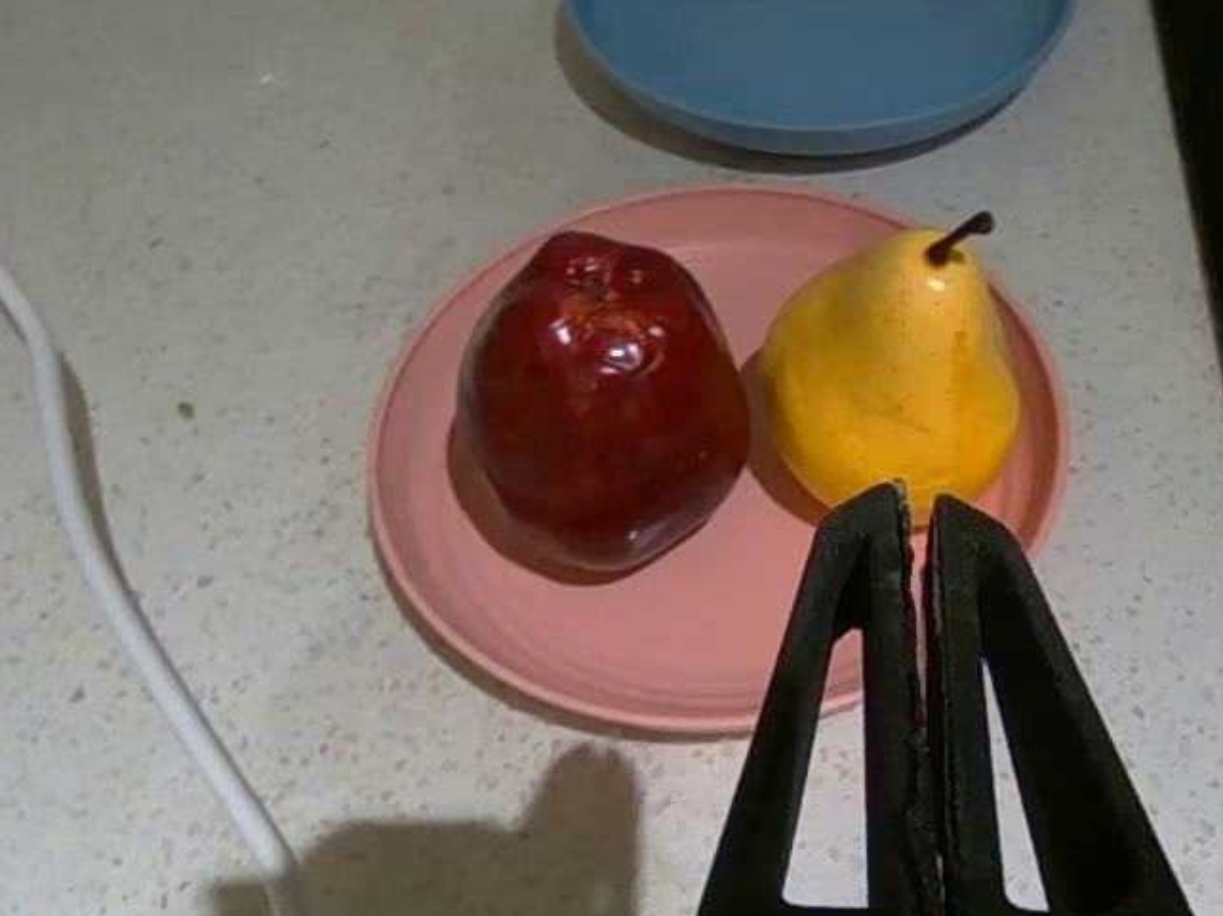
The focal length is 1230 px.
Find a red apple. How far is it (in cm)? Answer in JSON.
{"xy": [602, 416], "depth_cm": 26.4}
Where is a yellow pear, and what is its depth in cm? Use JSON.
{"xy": [882, 362], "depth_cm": 27.9}
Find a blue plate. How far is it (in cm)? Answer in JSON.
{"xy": [816, 19], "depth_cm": 45.4}
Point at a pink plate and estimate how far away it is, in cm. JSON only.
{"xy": [637, 648], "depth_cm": 30.2}
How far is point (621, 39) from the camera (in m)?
0.434
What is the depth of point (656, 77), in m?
0.429
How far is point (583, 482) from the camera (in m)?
0.272
